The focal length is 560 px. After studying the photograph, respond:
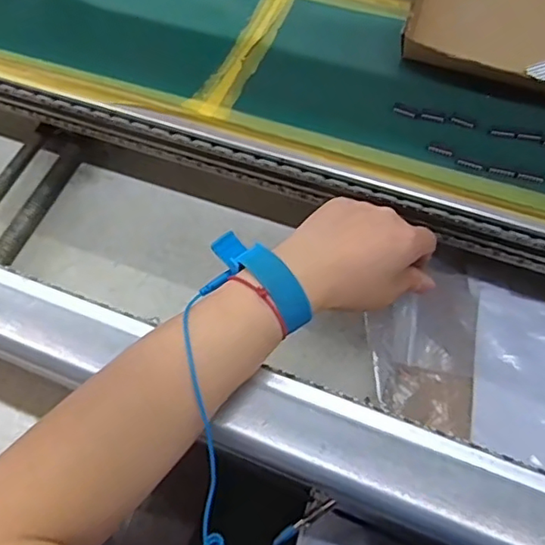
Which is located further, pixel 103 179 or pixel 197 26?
pixel 103 179

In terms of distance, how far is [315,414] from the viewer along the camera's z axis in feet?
1.107

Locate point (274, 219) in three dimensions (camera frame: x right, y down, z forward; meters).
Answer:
(0.002, -0.052, 0.520)

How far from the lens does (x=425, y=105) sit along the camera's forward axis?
1.398 feet

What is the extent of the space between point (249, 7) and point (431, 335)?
0.329 m

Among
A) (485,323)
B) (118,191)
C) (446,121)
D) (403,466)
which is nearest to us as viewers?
(403,466)

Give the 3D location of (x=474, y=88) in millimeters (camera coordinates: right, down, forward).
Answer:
(164, -149, 434)

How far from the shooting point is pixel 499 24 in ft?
1.522

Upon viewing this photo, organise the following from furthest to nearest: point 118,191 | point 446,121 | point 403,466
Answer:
point 118,191
point 446,121
point 403,466

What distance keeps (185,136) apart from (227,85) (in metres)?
0.055

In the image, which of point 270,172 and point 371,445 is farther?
point 270,172

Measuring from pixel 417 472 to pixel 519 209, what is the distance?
7.40 inches

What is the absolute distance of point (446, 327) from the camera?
45.7 centimetres

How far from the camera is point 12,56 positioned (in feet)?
1.537

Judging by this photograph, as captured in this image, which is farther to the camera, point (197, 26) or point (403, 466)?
point (197, 26)

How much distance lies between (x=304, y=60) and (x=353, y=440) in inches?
11.70

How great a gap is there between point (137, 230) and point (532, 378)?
0.360 m

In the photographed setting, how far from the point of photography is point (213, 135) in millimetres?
438

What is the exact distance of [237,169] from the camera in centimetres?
45.9

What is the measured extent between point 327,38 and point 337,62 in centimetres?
3.1

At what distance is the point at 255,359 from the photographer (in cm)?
33.7

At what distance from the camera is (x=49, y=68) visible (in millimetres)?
456

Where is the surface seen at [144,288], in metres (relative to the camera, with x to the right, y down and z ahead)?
(-0.112, 0.011, 0.505)
